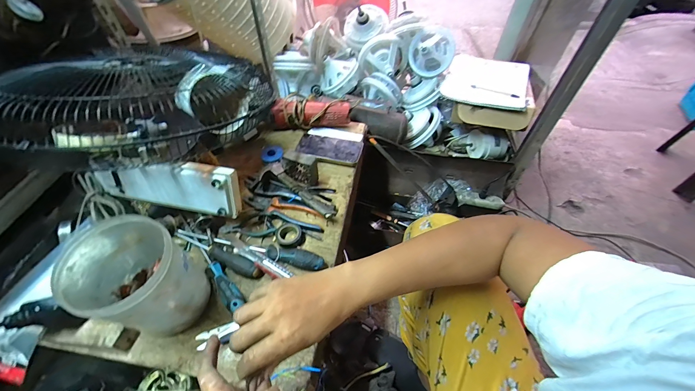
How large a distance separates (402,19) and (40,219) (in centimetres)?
108.1

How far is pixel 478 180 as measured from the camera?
0.959 metres

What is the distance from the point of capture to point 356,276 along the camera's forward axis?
341 mm

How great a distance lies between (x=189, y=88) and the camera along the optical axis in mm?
553

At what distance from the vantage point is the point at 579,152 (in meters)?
1.252

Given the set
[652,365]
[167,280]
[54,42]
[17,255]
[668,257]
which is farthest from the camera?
[668,257]

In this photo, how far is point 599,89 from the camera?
75.42 inches

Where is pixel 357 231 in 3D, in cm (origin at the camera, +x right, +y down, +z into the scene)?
(3.0, 10.2, 86.1)

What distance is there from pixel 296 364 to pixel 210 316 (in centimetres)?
17.5

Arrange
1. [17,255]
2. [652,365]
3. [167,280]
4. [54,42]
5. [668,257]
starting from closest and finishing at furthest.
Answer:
[652,365] < [167,280] < [17,255] < [54,42] < [668,257]

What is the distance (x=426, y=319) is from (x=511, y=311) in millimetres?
119

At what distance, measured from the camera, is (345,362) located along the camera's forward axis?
0.740m

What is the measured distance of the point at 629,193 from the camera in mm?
1097

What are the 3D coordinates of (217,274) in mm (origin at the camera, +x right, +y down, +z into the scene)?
(-234, 142, 541)

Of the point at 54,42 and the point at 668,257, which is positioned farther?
the point at 668,257

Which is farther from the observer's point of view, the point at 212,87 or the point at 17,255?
the point at 212,87

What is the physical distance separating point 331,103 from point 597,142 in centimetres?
120.5

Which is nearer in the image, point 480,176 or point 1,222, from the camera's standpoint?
point 1,222

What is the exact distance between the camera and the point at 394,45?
950mm

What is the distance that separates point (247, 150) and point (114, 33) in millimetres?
426

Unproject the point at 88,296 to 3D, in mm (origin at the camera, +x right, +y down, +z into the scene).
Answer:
(-376, 146, 436)

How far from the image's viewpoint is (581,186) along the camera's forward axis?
1.140m
